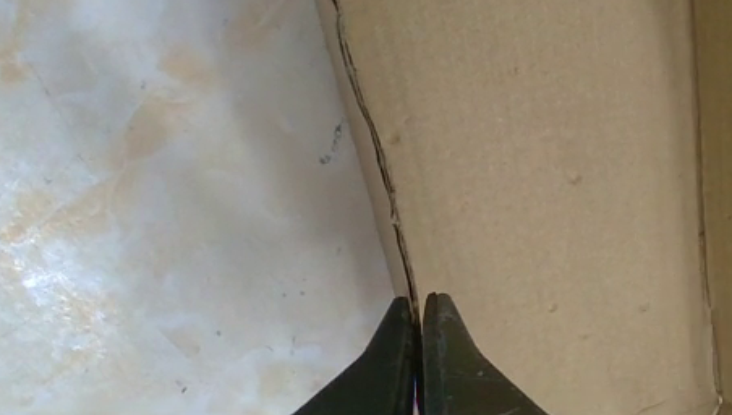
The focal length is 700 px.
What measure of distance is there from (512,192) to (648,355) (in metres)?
0.073

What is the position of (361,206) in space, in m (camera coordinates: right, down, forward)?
(-0.001, 0.000, 0.171)

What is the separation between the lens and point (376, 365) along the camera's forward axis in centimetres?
10.3

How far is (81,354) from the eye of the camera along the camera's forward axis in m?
0.173

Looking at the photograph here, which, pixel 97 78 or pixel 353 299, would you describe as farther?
pixel 353 299

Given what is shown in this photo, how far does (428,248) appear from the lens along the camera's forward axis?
175 millimetres

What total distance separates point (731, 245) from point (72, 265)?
17.2 cm

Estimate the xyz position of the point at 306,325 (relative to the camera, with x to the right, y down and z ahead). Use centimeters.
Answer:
(-1.5, 3.0, 18.0)

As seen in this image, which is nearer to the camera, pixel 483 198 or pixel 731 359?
pixel 483 198

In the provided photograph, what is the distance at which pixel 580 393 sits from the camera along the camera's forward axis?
20.1 centimetres

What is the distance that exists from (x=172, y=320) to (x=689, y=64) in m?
0.144

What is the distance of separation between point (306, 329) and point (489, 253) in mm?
51

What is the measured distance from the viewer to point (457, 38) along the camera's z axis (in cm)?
15.8

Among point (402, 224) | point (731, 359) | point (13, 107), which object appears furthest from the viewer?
point (731, 359)

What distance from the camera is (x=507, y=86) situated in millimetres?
164

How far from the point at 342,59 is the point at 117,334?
0.279ft

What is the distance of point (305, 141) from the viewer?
0.162 m

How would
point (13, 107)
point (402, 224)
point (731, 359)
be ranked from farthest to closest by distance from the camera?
point (731, 359) → point (402, 224) → point (13, 107)

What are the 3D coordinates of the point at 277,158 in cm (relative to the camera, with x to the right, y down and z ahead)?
(-2.0, -1.1, 16.3)

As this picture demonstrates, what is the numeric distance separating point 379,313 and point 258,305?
31 millimetres

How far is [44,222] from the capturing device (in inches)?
6.28

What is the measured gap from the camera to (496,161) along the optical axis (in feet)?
0.558
